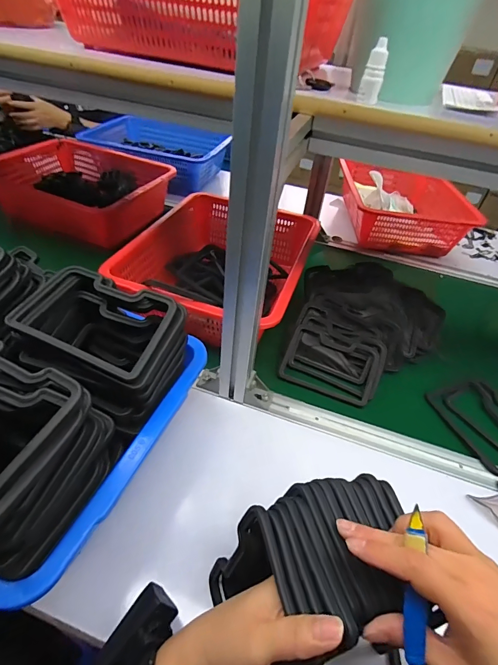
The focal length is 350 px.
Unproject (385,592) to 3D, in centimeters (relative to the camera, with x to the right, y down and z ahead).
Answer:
(10.1, 19.2, 26.2)

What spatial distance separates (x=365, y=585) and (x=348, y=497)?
64 millimetres

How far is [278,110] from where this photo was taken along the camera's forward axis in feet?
0.90

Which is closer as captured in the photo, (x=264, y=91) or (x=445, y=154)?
(x=264, y=91)

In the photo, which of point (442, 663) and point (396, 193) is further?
point (396, 193)

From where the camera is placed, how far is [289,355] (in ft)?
1.96

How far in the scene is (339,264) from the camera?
1045 mm

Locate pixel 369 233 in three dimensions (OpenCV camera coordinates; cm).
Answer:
(29.0, -23.9, 85.3)

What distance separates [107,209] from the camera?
2.460 ft

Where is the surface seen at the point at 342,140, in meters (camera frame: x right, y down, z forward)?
(0.111, -0.228, 0.420)

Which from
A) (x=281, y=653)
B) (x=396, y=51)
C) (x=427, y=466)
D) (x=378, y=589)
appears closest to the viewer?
(x=281, y=653)

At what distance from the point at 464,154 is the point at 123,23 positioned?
0.44m

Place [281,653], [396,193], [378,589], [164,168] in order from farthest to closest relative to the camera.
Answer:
[396,193]
[164,168]
[378,589]
[281,653]

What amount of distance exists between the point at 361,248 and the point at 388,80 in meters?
0.51

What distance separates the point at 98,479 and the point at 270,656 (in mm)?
195

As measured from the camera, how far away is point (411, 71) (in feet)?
1.31

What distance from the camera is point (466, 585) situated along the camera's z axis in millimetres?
229

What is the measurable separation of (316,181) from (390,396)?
20.21 inches

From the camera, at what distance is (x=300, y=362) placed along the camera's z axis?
598 millimetres

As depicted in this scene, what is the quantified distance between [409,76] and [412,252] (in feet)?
1.75

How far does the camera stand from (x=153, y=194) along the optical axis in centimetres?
84.9

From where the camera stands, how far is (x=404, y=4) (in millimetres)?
356
